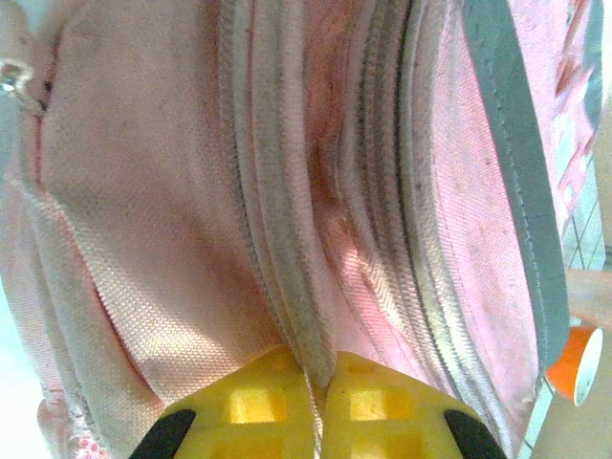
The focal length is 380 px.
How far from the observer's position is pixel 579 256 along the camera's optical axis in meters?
0.617

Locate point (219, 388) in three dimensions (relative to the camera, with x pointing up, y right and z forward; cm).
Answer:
(-2.9, -1.6, 7.0)

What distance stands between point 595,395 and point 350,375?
835mm

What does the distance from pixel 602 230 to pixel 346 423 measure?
0.884m

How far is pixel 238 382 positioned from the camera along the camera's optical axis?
0.072 metres

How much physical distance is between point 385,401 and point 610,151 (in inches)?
27.77

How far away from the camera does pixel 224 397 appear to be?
67 mm

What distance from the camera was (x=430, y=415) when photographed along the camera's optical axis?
0.062 meters

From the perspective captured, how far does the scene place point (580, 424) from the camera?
0.665m

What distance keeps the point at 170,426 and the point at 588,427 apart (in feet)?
2.798

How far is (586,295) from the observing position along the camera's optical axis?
48.6 cm

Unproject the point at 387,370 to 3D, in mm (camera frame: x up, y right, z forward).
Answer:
(-29, 17, 79)

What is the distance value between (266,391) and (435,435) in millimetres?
30

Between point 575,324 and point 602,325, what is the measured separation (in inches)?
3.02

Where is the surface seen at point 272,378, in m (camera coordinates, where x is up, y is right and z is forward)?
(-0.029, -0.006, 0.074)

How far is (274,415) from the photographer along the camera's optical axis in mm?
72

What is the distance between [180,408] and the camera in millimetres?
63

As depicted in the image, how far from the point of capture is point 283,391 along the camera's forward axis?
7.0 cm

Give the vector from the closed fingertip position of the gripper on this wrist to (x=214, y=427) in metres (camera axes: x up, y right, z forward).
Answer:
(0.004, -0.015, -0.036)
